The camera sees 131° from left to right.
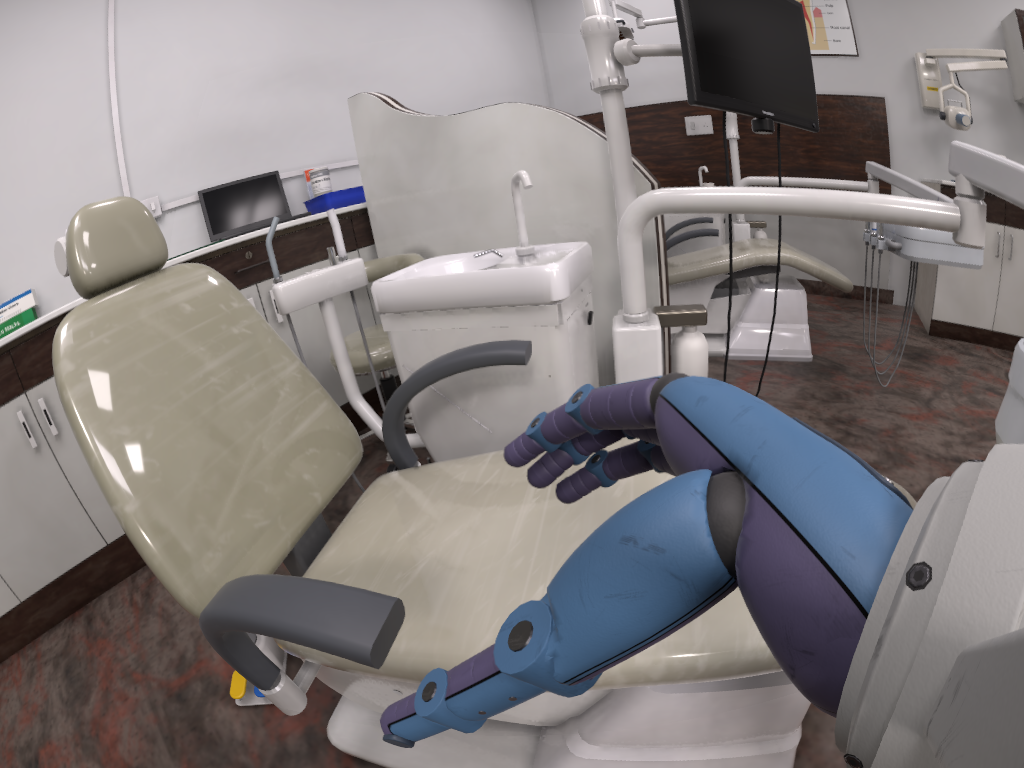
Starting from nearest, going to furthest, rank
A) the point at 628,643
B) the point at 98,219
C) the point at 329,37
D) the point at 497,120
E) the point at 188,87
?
the point at 628,643
the point at 98,219
the point at 497,120
the point at 188,87
the point at 329,37

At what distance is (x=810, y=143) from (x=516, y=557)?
3.126 m

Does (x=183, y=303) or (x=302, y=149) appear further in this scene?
(x=302, y=149)

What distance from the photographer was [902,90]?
1591 mm

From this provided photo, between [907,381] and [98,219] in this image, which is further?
[907,381]

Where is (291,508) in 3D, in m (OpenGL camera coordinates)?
(-0.363, -0.205, -0.657)

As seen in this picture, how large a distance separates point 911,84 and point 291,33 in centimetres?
360.3

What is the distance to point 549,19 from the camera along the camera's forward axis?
2.825 m

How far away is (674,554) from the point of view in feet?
0.250

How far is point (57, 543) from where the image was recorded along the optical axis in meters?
0.859

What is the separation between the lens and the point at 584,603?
84mm

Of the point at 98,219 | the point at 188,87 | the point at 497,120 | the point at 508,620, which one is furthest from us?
the point at 188,87

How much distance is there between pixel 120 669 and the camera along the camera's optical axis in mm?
725

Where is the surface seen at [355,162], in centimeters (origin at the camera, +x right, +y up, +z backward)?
(-82.3, 116.5, -206.1)

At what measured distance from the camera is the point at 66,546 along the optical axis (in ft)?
2.906

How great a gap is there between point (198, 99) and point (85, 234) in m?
1.548

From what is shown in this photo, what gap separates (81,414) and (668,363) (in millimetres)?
1287

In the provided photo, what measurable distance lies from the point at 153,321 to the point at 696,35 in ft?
3.362

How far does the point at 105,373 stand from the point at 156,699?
896 millimetres

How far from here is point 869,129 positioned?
1866 millimetres

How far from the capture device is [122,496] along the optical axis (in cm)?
42.2

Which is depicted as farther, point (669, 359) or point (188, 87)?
point (188, 87)

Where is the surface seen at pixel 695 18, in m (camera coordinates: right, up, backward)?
(0.321, 0.640, -0.553)
